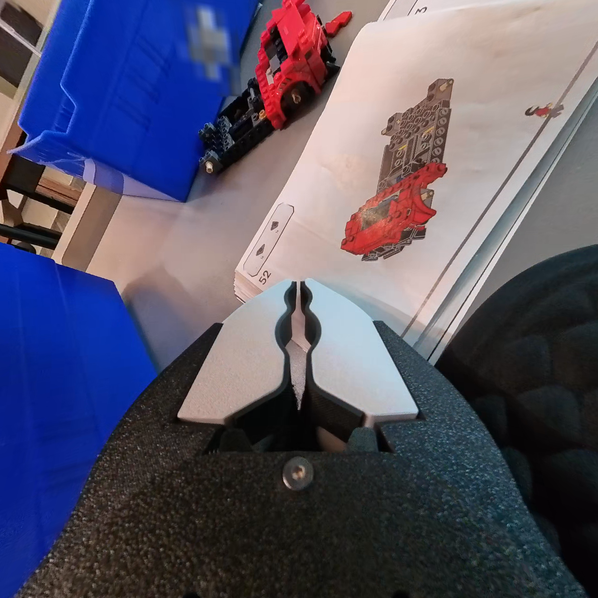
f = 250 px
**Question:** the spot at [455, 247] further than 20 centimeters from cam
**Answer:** nope

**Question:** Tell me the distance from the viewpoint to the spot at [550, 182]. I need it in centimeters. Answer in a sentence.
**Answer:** From the viewpoint of this photo, the spot at [550, 182] is 9.9 centimeters away.

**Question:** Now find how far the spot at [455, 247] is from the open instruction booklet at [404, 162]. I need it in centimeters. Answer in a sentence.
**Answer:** The actual distance between the open instruction booklet at [404, 162] and the spot at [455, 247] is close to 5.4 centimeters.

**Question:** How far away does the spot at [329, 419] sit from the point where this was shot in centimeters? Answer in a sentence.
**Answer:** Along the camera's viewing axis, the spot at [329, 419] is 7.1 centimeters out.

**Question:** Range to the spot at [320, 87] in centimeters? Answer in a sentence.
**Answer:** The distance from the camera to the spot at [320, 87] comes out to 17.6 centimeters.

